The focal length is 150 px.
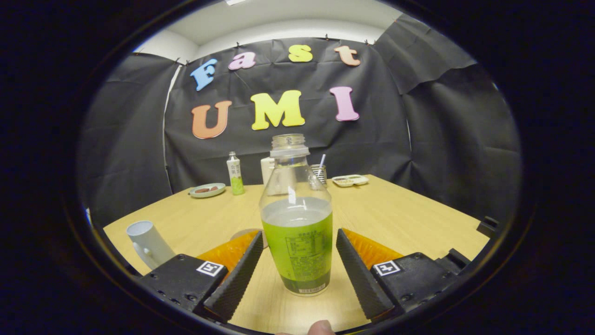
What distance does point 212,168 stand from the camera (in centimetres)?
86.9

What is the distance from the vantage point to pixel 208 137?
84.9 centimetres

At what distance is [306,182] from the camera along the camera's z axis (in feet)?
0.415

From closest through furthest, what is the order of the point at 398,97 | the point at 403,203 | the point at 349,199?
the point at 403,203, the point at 349,199, the point at 398,97

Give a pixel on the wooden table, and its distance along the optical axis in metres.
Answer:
(395, 218), 0.293 metres

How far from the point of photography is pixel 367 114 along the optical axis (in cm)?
84.2

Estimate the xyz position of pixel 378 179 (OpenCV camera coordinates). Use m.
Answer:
(0.411, 0.054, 0.728)

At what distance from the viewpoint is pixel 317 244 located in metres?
0.112

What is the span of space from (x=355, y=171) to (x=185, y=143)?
1212 millimetres

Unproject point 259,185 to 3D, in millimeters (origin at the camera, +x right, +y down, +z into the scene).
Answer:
(-242, 99, 826)

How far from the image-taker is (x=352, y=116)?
0.852 metres

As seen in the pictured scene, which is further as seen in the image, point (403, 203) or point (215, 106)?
point (215, 106)

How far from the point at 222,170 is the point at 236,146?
204 mm

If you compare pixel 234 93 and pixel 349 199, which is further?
pixel 234 93

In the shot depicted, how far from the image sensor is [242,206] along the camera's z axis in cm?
48.6

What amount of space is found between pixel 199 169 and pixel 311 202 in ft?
3.382

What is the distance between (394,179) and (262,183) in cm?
84.8

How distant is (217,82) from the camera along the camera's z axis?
2.649ft
